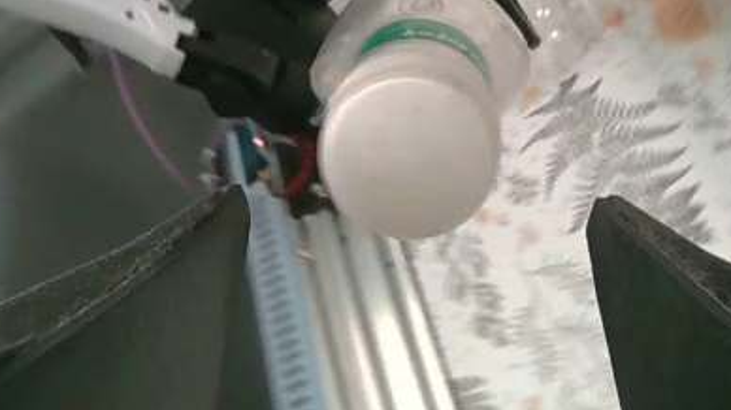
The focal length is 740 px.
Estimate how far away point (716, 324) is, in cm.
8.6
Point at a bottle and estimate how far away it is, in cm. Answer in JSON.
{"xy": [419, 68], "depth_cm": 16.2}
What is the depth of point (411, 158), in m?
0.159
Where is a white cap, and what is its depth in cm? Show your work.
Pixel: (411, 130)
Edges: (319, 141), (500, 141)
Size in the image = 500 - 319 = 181 px
Real size: about 3.9 cm
Distance from the camera = focal length * real size / size in the image = 740 * 3.9 / 181 = 15.9 cm
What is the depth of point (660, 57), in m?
0.511
